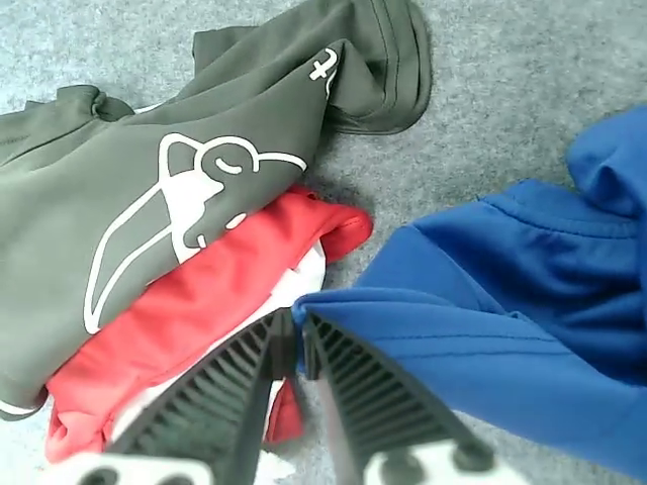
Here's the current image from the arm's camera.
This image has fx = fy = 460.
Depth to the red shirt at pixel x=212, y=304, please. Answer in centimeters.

21.4 centimeters

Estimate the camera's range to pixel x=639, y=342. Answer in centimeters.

18.9 centimeters

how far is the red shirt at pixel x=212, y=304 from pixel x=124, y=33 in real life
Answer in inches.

8.2 inches

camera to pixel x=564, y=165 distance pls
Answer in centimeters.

23.5 centimeters

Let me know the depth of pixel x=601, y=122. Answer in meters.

0.206 meters

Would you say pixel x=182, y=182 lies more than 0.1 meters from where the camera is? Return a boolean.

True

